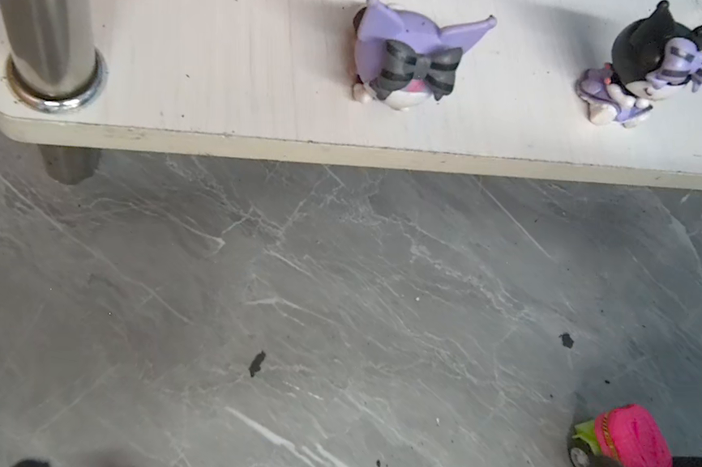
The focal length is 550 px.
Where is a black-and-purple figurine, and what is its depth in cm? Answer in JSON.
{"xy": [668, 55], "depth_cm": 22.3}
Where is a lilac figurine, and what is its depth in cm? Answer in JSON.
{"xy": [408, 52], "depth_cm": 18.7}
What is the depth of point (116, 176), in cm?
24.7
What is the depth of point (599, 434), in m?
0.25
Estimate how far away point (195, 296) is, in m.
0.24
